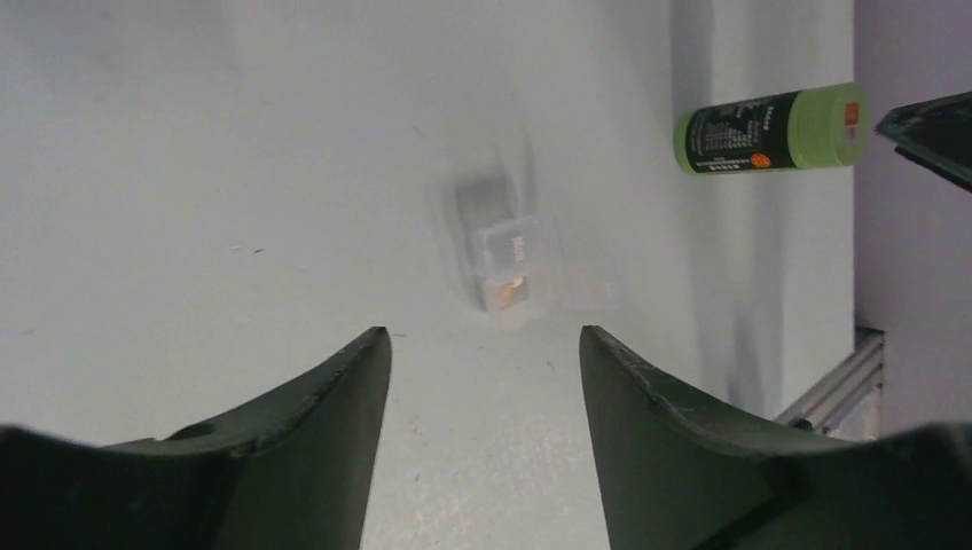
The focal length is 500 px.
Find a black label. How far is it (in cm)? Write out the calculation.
Position in the image: (737, 142)
Opposite edges: (686, 137), (788, 130)
Span in pixels = sqrt((788 - 686)**2 + (137 - 130)**2) = 102 px
True span ~ 6.7 cm
Distance = focal length * true span / span in pixels = 500 * 6.7 / 102 = 32.8 cm
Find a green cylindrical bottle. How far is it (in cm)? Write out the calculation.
Position in the image: (794, 131)
Opposite edges: (767, 97), (778, 169)
Span in pixels = sqrt((778 - 767)**2 + (169 - 97)**2) = 73 px
True span ~ 4.7 cm
Distance = focal length * true span / span in pixels = 500 * 4.7 / 73 = 32.2 cm
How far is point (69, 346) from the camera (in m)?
0.185
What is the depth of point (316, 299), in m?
0.235
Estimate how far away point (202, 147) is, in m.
0.202
